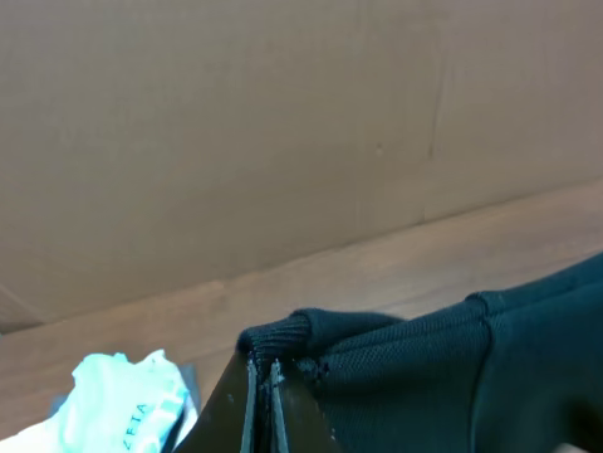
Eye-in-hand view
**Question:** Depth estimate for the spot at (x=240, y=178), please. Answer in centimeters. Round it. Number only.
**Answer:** 66

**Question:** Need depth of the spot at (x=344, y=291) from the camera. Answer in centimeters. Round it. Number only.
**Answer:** 78

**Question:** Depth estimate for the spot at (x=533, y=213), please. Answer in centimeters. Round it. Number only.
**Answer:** 87

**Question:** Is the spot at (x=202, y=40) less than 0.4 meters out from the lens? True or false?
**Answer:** false

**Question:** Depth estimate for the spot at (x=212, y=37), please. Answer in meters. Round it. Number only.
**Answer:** 0.49

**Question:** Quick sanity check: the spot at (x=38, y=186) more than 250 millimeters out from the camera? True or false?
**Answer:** true

